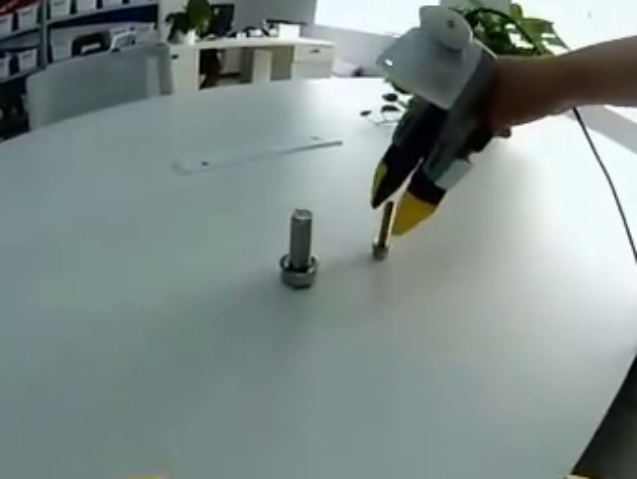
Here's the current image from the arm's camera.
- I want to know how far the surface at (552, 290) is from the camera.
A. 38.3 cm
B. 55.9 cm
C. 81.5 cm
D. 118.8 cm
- A. 38.3 cm
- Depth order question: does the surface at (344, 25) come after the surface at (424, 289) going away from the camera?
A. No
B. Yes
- B. Yes
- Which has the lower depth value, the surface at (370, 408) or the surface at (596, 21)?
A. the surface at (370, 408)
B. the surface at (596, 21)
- A. the surface at (370, 408)
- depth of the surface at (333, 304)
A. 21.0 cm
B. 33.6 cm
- B. 33.6 cm
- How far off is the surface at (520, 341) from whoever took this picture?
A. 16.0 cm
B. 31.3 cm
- B. 31.3 cm
